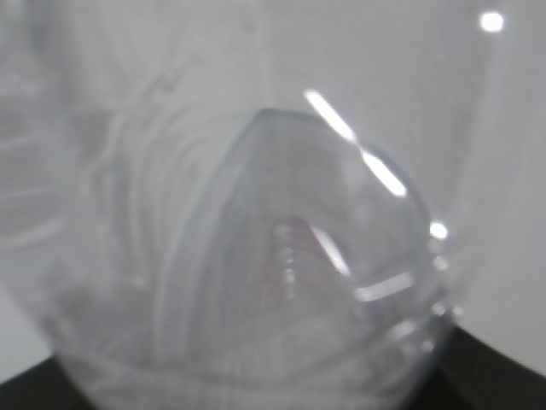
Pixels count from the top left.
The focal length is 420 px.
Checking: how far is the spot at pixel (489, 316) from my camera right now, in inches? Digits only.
11.4

